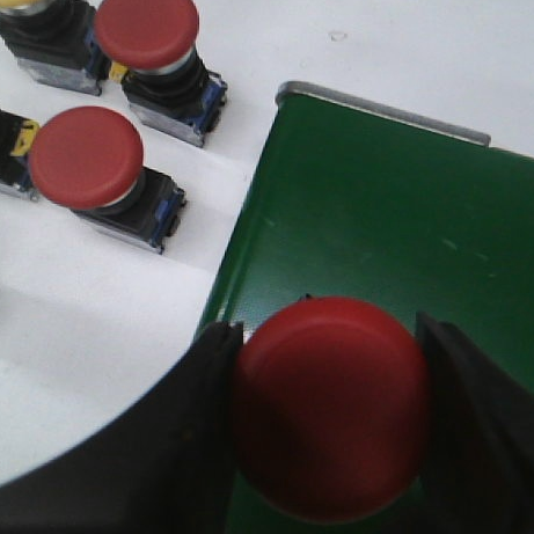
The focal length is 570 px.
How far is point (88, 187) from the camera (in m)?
0.192
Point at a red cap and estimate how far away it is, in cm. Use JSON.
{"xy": [87, 151], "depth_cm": 19.5}
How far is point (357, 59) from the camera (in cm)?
29.6
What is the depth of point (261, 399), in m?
0.102
